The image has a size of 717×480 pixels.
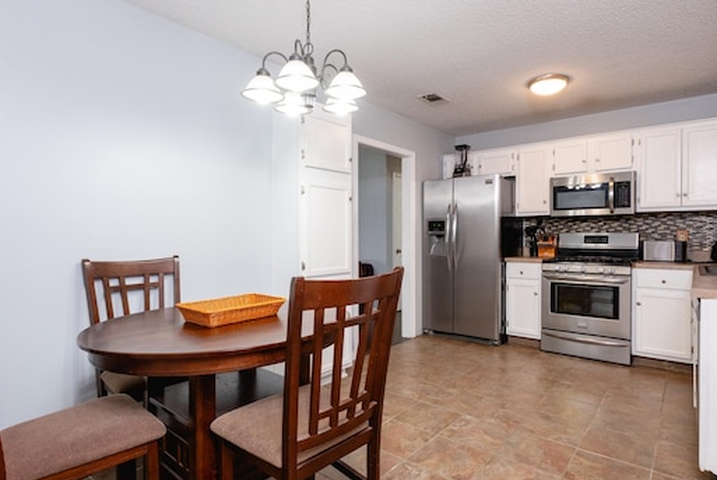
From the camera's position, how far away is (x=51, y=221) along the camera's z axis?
2101 millimetres

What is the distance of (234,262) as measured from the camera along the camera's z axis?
9.40ft

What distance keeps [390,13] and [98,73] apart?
166cm

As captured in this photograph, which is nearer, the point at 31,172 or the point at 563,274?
the point at 31,172

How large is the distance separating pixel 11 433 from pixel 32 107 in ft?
4.94

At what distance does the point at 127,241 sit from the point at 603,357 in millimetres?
3896

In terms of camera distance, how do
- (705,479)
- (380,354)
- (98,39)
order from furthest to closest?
1. (98,39)
2. (705,479)
3. (380,354)

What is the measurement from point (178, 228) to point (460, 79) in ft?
8.05

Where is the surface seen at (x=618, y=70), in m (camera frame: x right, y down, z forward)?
(2.08, -1.35, 2.93)

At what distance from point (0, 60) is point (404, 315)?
3815 mm

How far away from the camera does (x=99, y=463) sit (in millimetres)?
1325

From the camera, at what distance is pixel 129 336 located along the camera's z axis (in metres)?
1.54

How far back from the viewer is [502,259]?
13.4 ft

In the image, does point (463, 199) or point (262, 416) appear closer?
point (262, 416)

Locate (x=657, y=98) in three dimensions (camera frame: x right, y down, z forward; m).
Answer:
(2.89, -1.36, 3.52)

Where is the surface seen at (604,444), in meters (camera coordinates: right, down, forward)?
(1.39, 1.15, 2.13)

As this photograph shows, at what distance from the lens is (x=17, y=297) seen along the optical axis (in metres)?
2.01

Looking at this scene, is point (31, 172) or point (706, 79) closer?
point (31, 172)

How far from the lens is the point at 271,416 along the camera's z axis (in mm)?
1440

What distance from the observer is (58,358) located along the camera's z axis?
7.04 feet

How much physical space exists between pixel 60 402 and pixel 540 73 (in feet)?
12.5

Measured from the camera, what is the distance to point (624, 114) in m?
3.87

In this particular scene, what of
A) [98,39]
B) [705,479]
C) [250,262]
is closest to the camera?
[705,479]
